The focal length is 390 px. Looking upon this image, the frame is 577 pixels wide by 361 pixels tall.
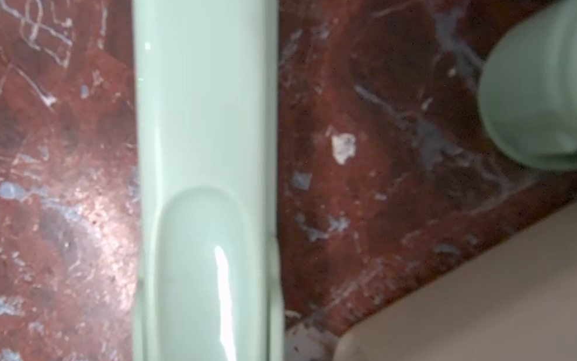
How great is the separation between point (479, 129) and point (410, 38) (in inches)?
0.93

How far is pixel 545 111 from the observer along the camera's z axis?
0.076 metres

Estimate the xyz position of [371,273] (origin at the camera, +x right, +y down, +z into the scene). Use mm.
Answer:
(18, 20, 96)

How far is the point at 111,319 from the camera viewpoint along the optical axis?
0.092 m

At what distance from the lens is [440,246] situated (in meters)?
0.097

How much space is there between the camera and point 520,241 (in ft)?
0.304

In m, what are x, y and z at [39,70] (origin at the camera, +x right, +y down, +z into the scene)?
(-0.061, -0.025, 0.087)

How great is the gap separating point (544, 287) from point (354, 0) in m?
0.063

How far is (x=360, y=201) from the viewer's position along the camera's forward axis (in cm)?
9.5

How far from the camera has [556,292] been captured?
0.076m

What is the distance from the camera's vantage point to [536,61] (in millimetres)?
77

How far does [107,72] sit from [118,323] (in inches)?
2.29

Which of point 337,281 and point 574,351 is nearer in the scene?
point 574,351

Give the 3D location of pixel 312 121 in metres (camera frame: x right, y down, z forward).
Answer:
(0.004, -0.012, 0.093)

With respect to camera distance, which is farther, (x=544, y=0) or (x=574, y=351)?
(x=544, y=0)

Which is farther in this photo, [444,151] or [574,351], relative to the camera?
[444,151]

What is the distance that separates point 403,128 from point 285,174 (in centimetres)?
2.7

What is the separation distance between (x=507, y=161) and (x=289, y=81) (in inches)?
1.95

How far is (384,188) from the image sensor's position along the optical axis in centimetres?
9.5

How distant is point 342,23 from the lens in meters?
0.093

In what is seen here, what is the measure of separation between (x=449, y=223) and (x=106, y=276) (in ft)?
0.267
